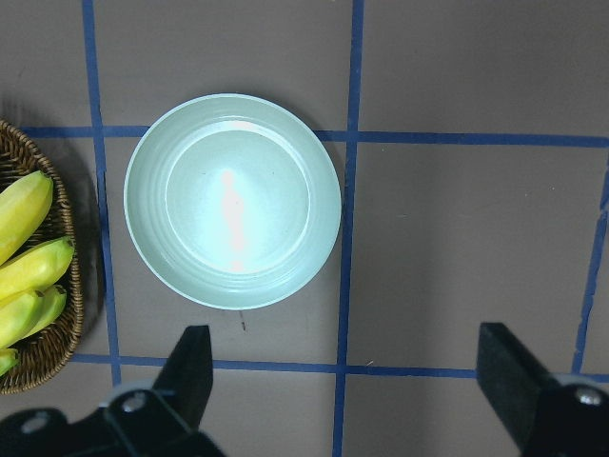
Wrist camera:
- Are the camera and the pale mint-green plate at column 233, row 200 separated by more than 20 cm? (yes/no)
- Yes
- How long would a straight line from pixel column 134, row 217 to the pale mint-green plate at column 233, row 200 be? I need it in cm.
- 9.2 cm
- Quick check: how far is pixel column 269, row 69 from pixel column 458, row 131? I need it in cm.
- 18.0 cm
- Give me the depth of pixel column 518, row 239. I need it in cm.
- 42.5 cm
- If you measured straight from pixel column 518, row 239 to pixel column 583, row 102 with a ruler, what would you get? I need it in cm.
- 13.5 cm
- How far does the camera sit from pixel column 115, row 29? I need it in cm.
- 39.8 cm
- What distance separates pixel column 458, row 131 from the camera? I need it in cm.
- 40.6 cm
